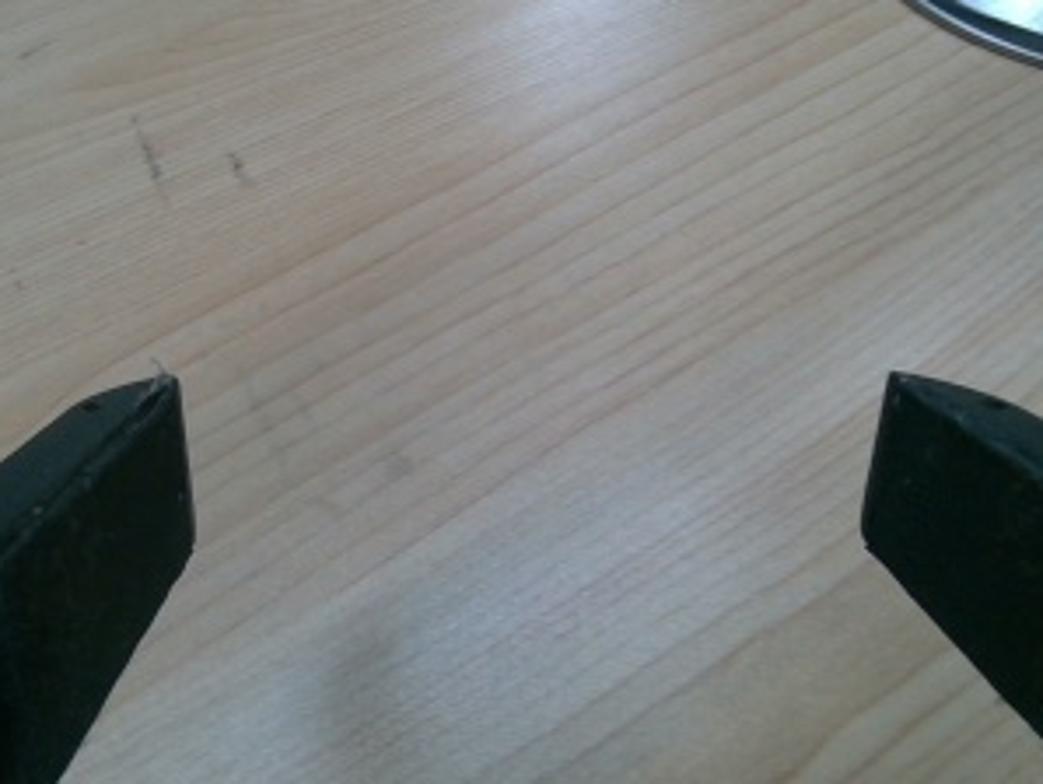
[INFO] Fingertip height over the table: 4 cm
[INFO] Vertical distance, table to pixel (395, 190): 0 cm
